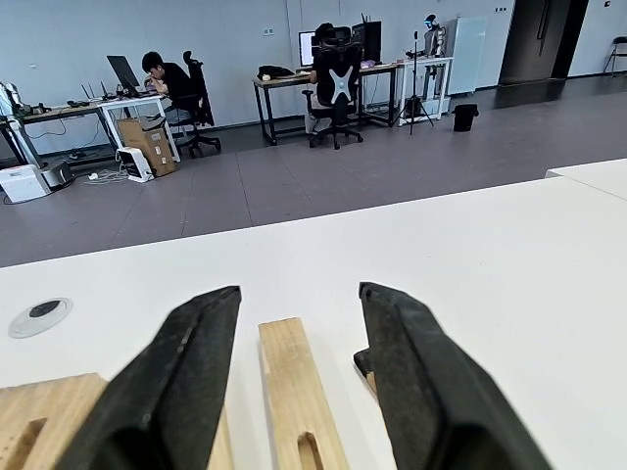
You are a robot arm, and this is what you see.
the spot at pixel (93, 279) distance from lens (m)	0.36
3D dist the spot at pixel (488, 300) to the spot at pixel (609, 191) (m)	0.33
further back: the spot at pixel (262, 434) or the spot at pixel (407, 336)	spot at pixel (262, 434)
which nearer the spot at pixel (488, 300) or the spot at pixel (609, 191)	spot at pixel (488, 300)
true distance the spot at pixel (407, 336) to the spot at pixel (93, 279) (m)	0.41
